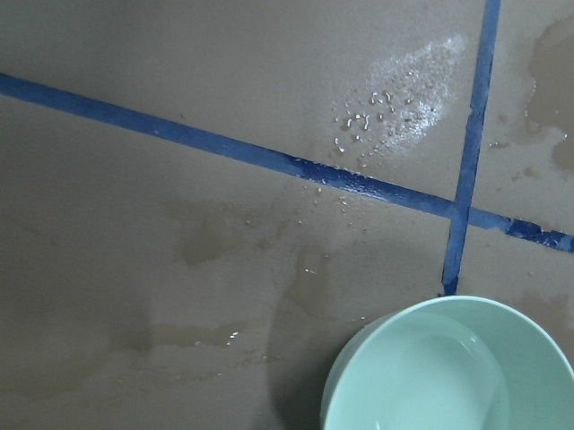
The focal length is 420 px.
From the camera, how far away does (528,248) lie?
0.235 m

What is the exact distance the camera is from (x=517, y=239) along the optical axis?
0.769ft

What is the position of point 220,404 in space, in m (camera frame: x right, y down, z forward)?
(-0.032, 0.088, 0.196)

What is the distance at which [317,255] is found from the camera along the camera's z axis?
0.212 m

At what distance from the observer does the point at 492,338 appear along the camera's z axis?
0.656 ft

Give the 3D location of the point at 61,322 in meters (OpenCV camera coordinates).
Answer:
(-0.102, 0.047, 0.187)

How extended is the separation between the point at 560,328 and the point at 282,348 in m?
0.158

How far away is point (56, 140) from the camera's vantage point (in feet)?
0.639

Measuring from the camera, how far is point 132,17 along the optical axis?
0.207 meters

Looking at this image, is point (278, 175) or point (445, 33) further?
point (445, 33)

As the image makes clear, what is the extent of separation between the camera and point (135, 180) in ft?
0.654

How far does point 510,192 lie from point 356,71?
11.1 centimetres

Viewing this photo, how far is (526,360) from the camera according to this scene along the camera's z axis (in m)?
0.196

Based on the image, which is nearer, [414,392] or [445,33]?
[414,392]

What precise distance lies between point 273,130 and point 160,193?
6.5 cm

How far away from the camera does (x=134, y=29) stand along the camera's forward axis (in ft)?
0.679

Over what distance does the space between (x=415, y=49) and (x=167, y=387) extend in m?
0.219

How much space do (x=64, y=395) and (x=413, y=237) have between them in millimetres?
183

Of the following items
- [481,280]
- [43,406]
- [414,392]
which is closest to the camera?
[43,406]

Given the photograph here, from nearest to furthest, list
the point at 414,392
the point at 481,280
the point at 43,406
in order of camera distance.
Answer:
the point at 43,406 < the point at 414,392 < the point at 481,280

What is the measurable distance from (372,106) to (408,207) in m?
0.058

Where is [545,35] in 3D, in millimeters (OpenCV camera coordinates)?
(158, -111, 253)

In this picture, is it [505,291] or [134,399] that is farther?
[505,291]
